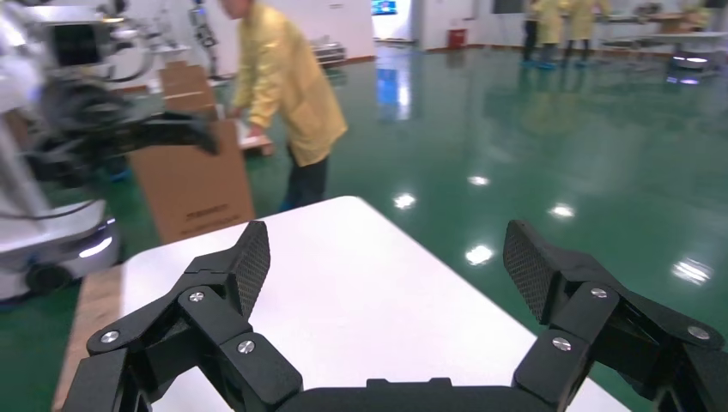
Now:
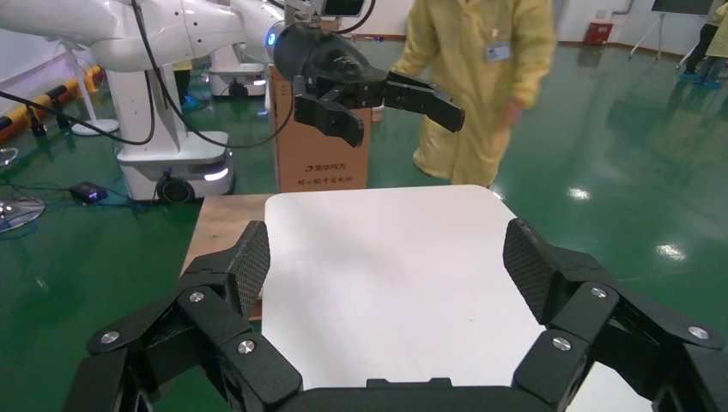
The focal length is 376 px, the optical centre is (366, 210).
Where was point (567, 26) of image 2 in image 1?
[430, 35]
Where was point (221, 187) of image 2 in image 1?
[105, 260]
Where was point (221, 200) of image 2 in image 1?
[106, 273]
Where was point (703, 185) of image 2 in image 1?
[562, 151]
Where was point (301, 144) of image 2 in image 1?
[178, 195]
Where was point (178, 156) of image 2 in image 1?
[43, 238]
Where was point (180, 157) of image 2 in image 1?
[47, 238]
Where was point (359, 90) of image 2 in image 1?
[114, 135]
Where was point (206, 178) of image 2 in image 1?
[82, 254]
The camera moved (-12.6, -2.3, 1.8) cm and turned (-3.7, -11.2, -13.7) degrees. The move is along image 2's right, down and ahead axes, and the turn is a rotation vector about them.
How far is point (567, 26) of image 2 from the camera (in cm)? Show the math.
Same point in image 1: (430, 35)
Lens distortion: small
Without the rotation = (430, 35) rotated by (3.7, 11.2, 13.7) degrees = (560, 23)
Parallax in x = 560 - 567 = -7 px, too small to triangulate
Estimated depth ~ 564.5 cm
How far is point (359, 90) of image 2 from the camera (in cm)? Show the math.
Same point in image 1: (114, 135)
Lens distortion: small
Without the rotation = (114, 135) rotated by (3.7, 11.2, 13.7) degrees = (230, 73)
Parallax in x = 230 - 359 = -129 px
Pixels from centre = 230 - 366 = -136 px
Depth = (focal length * move right - pixels from centre * move ahead) / parallax = (376 * (-12.6) - (-136) * 1.8) / (-129) = (-4737.6 - (-244.8)) / (-129) = -4492.8 / (-129) = 34.8 cm
